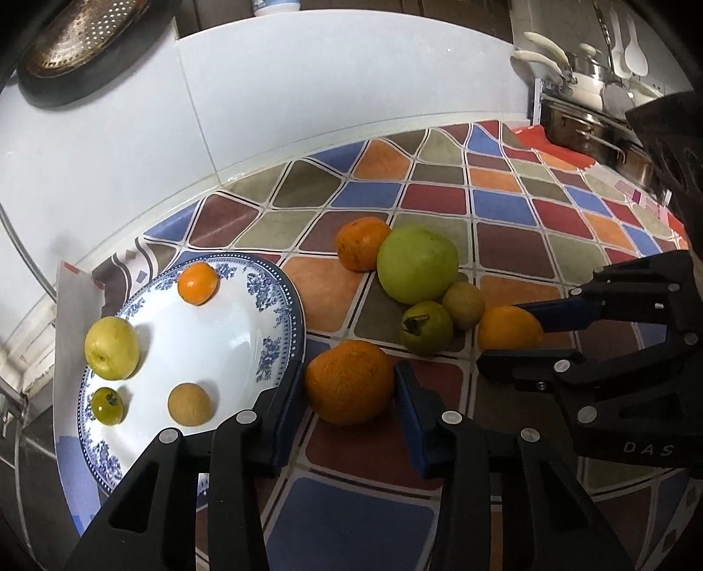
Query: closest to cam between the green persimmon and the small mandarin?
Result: green persimmon
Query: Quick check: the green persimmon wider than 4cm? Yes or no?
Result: no
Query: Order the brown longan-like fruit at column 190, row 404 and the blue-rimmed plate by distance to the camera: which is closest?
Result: brown longan-like fruit
